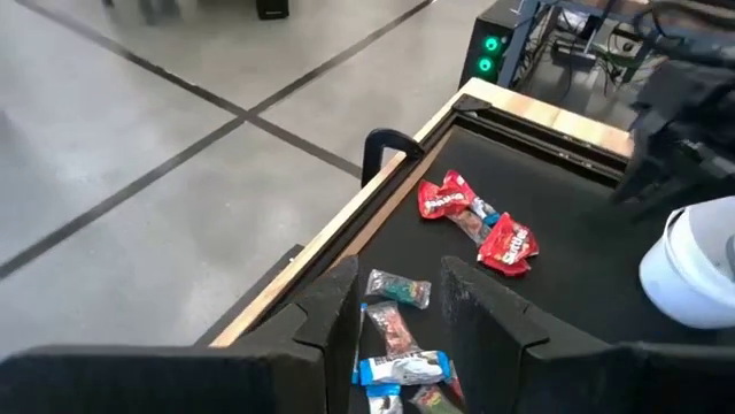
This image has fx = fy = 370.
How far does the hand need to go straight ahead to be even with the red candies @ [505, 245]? 14 inches
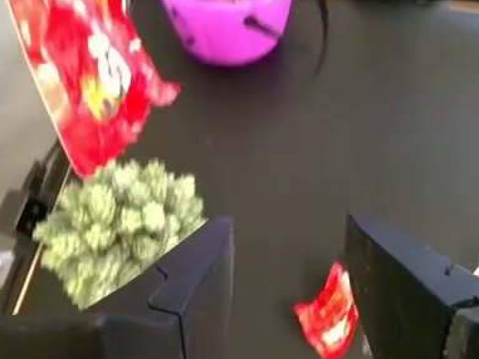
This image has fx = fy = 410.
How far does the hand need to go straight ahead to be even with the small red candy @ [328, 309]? 9 inches
